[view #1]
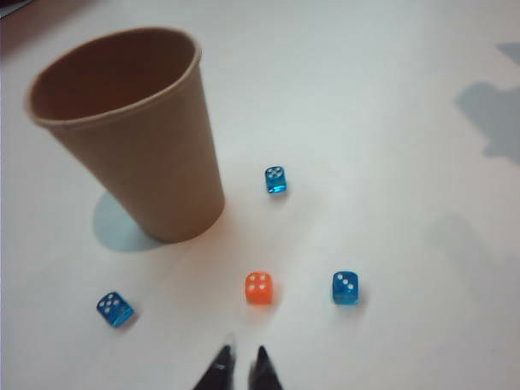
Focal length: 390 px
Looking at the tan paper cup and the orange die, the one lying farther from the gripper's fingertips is the tan paper cup.
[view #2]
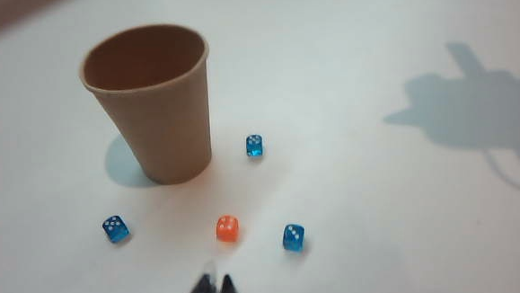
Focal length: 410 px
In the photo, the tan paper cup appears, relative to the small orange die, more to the left.
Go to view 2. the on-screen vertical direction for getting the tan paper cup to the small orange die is down
